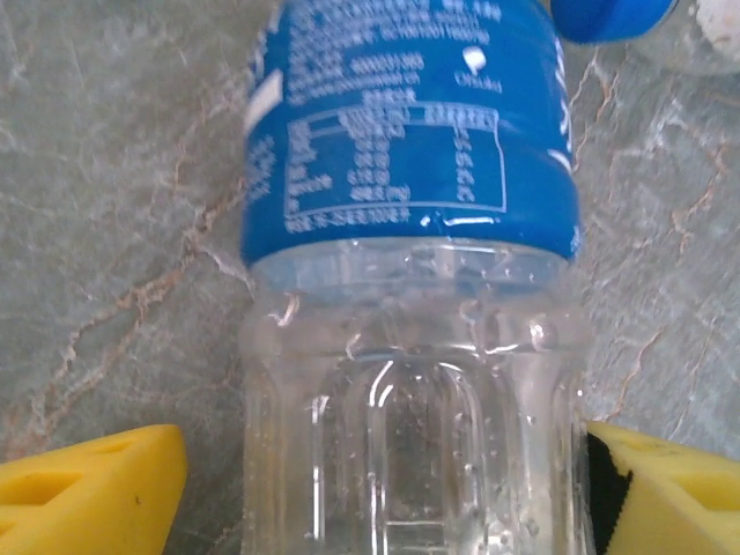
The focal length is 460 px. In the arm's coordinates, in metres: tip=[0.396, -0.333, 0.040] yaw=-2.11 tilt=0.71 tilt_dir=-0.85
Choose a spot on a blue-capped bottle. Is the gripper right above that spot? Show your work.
Blue-capped bottle: at (414, 340)
Going straight down, the gripper lands at: (370, 446)
Gap right in the image ≈ 0.000 m
Gap up in the image ≈ 0.019 m
Image right, in the arm's axes = (cos(yaw), sin(yaw)) = (cos(-2.11), sin(-2.11)) = (-0.513, -0.858)
Image up, in the arm's axes = (-sin(yaw), cos(yaw)) = (0.858, -0.513)
Move = gap right × image right + gap up × image up = 0.000 × (-0.513, -0.858) + 0.019 × (0.858, -0.513) = (0.016, -0.010) m
New position = tip + move = (0.396, -0.333) + (0.016, -0.010) = (0.412, -0.343) m
Length of the move = √(0.016² + (-0.010)²) = 0.019 m
Lined up (within 0.02 m)? 0.019 < 0.02, so yes
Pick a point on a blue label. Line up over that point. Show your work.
Blue label: at (405, 118)
Going straight down, the gripper lands at: (370, 446)
Gap right in the image ≈ -0.002 m
Gap up in the image ≈ 0.052 m
Image right, in the arm's axes = (cos(yaw), sin(yaw)) = (cos(-2.11), sin(-2.11)) = (-0.513, -0.858)
Image up, in the arm's axes = (-sin(yaw), cos(yaw)) = (0.858, -0.513)
Move = gap right × image right + gap up × image up = -0.002 × (-0.513, -0.858) + 0.052 × (0.858, -0.513) = (0.046, -0.025) m
New position = tip + move = (0.396, -0.333) + (0.046, -0.025) = (0.442, -0.358) m
Length of the move = √(0.046² + (-0.025)²) = 0.052 m
Already lined up (within 0.02 m)? 0.052 ≥ 0.02, so no
